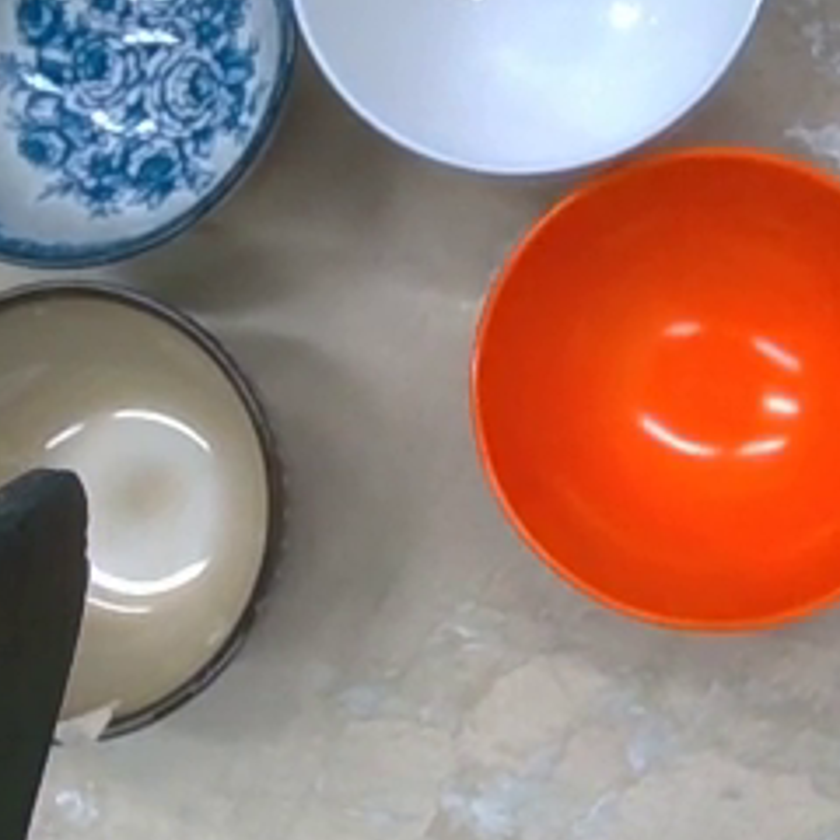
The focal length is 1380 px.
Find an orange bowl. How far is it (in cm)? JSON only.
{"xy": [712, 383], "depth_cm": 35.6}
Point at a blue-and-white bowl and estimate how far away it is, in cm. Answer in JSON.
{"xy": [75, 47], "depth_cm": 39.7}
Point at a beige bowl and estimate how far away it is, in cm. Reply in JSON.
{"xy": [82, 379], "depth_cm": 37.0}
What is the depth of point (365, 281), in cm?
39.1
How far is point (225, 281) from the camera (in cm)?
39.6
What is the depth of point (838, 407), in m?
0.342
